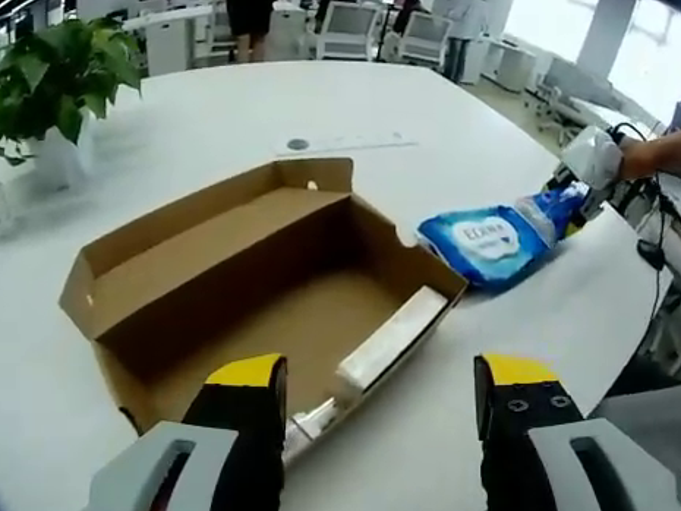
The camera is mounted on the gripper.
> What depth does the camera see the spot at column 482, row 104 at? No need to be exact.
about 0.86 m
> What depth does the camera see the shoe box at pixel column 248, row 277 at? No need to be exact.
about 0.28 m
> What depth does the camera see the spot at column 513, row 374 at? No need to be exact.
about 0.09 m
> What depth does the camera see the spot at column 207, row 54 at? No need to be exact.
about 2.35 m
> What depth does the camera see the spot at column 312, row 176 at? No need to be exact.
about 0.37 m
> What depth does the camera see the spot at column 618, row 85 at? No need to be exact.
about 2.53 m
